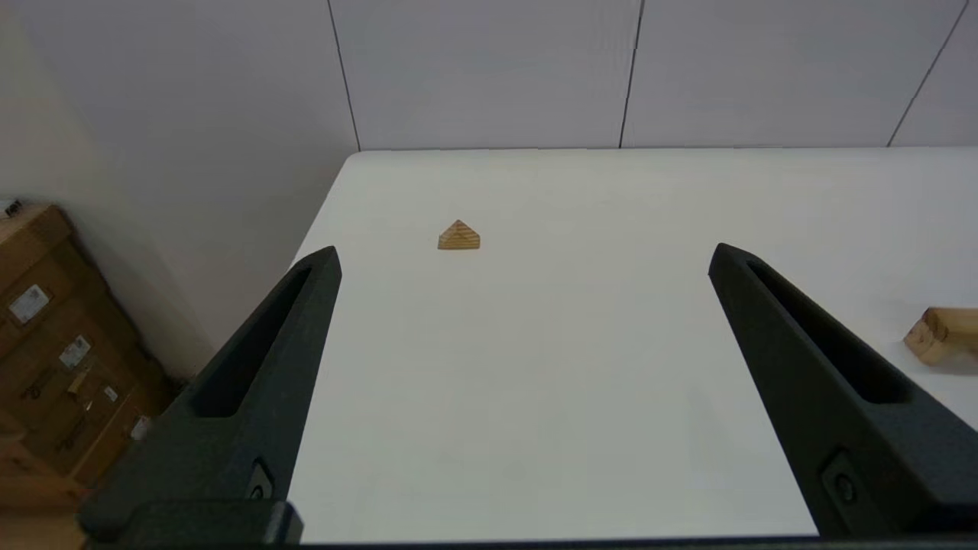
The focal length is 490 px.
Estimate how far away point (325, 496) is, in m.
0.349
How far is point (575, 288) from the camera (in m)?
0.512
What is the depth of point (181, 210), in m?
0.840
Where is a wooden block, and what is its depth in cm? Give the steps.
Pixel: (460, 239)
Endpoints: (441, 234), (478, 234)
Size in the image = 478 - 441 = 37 px
Real size ~ 4.3 cm
Distance from the camera = focal length * real size / size in the image = 490 * 4.3 / 37 = 56.9 cm
